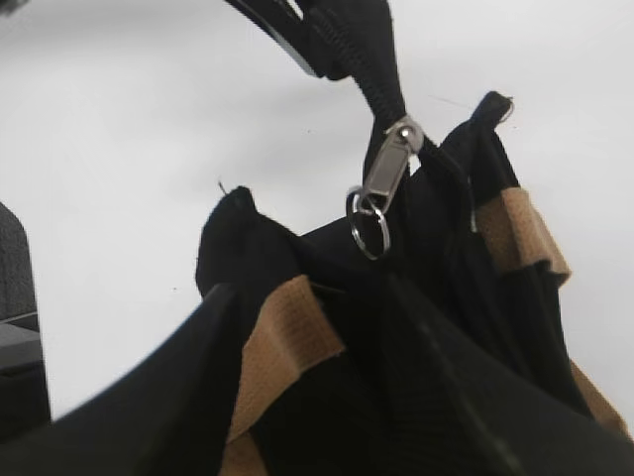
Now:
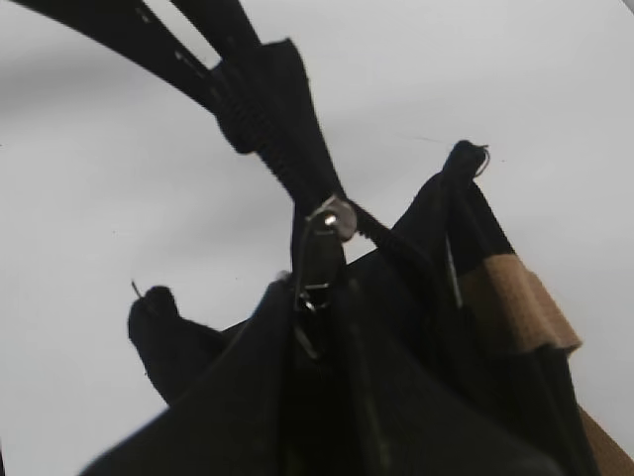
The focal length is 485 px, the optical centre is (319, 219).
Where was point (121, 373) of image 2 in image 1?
[158, 285]
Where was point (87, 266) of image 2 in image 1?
[130, 189]
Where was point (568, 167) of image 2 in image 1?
[576, 138]
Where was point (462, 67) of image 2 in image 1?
[488, 35]
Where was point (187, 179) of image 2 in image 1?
[224, 119]
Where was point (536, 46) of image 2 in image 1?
[560, 21]
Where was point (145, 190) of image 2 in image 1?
[184, 125]
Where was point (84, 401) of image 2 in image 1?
[125, 305]
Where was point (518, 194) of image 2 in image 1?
[527, 159]
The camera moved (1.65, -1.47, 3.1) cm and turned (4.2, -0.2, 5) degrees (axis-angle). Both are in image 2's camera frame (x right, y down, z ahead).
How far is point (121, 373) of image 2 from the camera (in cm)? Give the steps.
In image 1: (158, 285)
Lens distortion: small
With the camera's turn undone = (158, 285) rotated by (-4.2, 0.2, -5) degrees = (166, 335)
Disparity in x = 166 - 121 = 45 px
Pixels from centre = 166 - 319 = -153 px
Depth = (focal length · move right - pixels from centre · move ahead) / disparity = (485 · 1.65 - (-153) · 3.1) / 45 = (800.25 - (-474.3)) / 45 = 1274.55 / 45 = 28.3 cm
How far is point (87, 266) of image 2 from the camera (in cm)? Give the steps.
In image 1: (130, 189)
Lens distortion: small
With the camera's turn undone = (130, 189) rotated by (-4.2, 0.2, -5) degrees = (132, 241)
Disparity in x = 132 - 87 = 45 px
Pixels from centre = 132 - 319 = -187 px
Depth = (focal length · move right - pixels from centre · move ahead) / disparity = (485 · 1.65 - (-187) · 3.1) / 45 = (800.25 - (-579.7)) / 45 = 1379.95 / 45 = 30.7 cm
